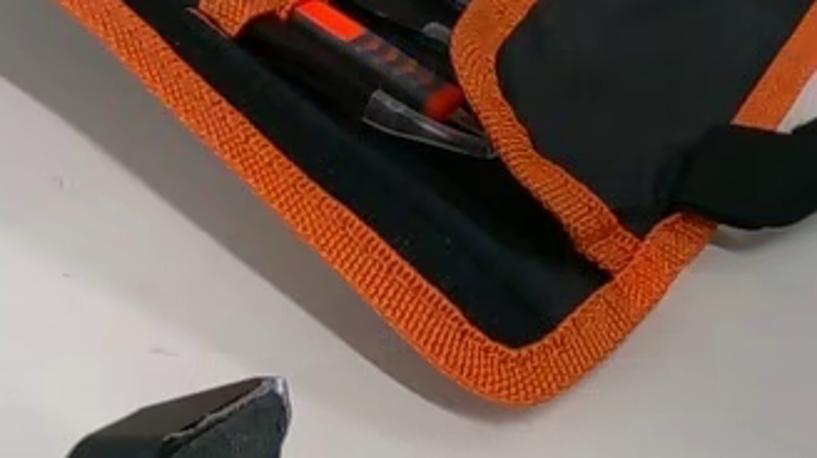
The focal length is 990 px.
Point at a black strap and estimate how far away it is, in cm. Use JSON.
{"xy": [750, 177], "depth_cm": 18.1}
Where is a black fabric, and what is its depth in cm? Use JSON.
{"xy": [641, 53], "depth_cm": 19.6}
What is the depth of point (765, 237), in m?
0.193
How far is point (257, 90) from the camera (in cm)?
16.8
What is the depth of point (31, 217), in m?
0.172
